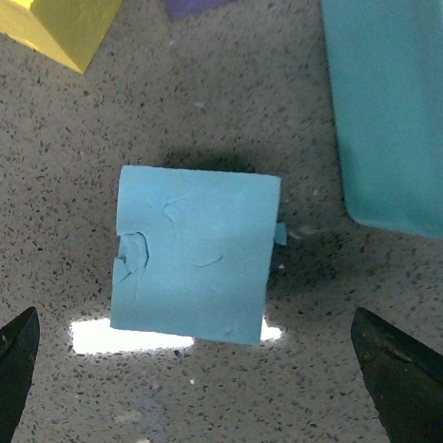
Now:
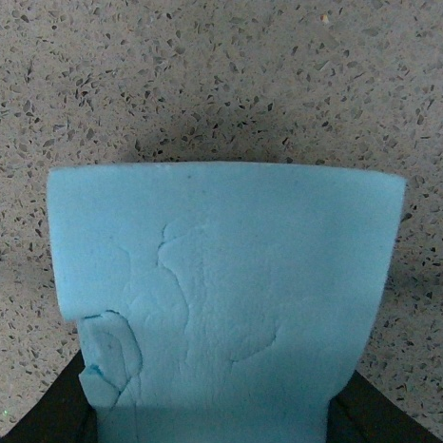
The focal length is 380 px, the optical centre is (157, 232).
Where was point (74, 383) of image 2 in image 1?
on the gripper
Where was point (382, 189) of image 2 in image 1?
moved
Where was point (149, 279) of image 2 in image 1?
moved
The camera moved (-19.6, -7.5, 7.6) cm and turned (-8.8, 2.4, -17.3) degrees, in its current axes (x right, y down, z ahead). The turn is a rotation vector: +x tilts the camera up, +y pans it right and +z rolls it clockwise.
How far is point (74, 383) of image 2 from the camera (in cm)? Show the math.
Same point in image 1: it moves with the camera, so can't triangulate
Estimated depth ≈ 7.0 cm
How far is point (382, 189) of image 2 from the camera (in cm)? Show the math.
Same point in image 1: it moved, so can't triangulate
Estimated depth ≈ 6.0 cm
